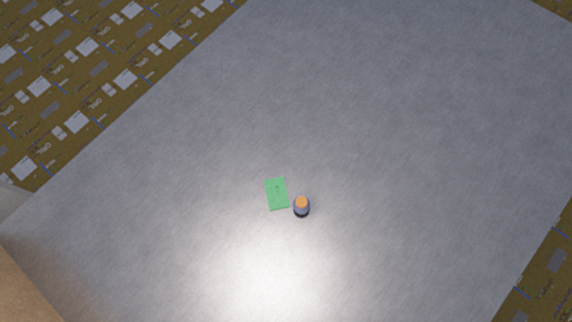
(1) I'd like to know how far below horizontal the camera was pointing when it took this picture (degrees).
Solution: About 69 deg
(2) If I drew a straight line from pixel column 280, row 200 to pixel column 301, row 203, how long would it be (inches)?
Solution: About 4.5 inches
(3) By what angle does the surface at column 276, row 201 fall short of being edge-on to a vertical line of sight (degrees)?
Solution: About 90 deg
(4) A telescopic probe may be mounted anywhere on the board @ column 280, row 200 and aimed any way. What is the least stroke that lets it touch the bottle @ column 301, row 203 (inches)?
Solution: About 0.4 inches
